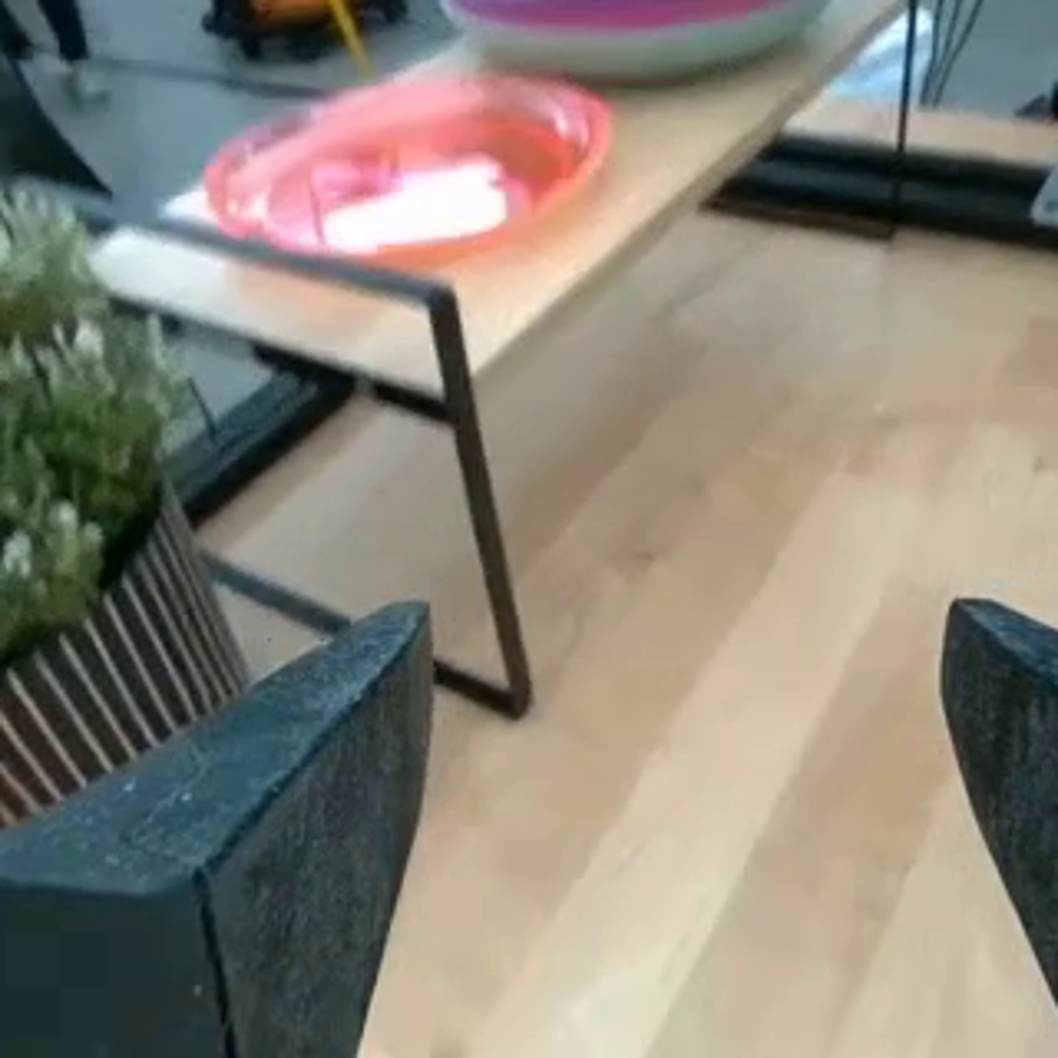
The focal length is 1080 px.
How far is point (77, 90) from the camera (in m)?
3.560
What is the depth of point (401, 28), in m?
3.504
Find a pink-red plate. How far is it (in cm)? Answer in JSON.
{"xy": [424, 170], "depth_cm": 42.5}
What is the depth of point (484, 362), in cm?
32.1
